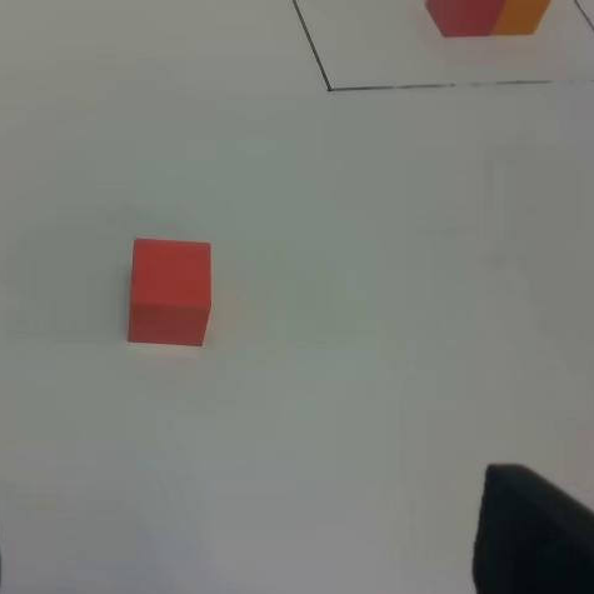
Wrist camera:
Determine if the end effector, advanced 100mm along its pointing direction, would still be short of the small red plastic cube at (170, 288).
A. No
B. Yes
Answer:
B
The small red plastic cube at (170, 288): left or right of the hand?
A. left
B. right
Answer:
A
